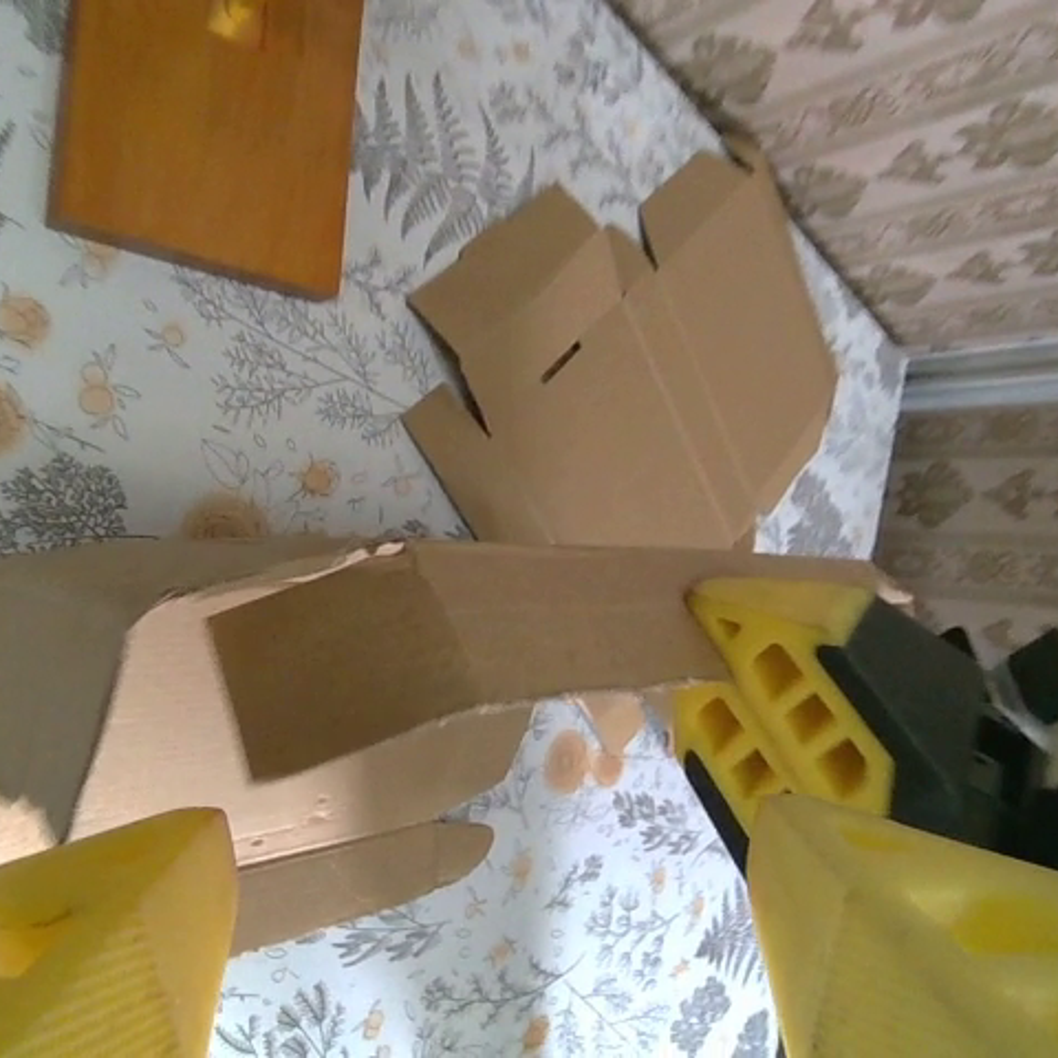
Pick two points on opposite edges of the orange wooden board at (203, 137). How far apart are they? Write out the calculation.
Actual size ~ 12.4 cm
Edge pixels: (57, 125), (349, 149)
Size in the image = sqrt((349 - 57)**2 + (149 - 125)**2) = 293 px
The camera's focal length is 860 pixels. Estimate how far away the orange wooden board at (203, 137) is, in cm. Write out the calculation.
Depth = focal length * actual size / size in the image = 860 * 12.4 / 293 = 36.4 cm
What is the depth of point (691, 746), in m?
0.197
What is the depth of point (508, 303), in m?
0.462
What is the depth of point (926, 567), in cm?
81.1
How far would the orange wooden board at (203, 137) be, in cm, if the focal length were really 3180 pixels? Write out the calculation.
Depth = focal length * actual size / size in the image = 3180 * 12.4 / 293 = 134.6 cm
